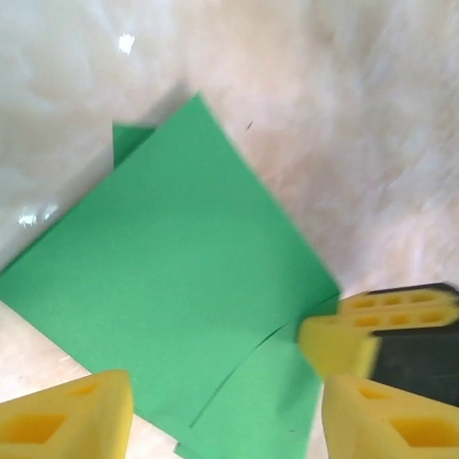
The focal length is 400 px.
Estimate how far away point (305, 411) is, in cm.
20.0
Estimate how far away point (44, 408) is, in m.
0.072
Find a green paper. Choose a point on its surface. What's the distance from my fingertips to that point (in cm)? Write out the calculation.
Where the fingertips would meet: at (228, 391), depth ≈ 9.4 cm
Green paper: at (165, 278), depth ≈ 14.9 cm
Forward = object depth - fingertip depth = 14.9 - 9.4 = 5.5 cm
Right of the fingertips ≈ -2.3 cm
Down from the fingertips ≈ -2.2 cm
Total distance = √(forward² + right² + down²) = √(5.5² + (-2.3)² + (-2.2)²) = 6.4 cm
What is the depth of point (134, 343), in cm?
14.5
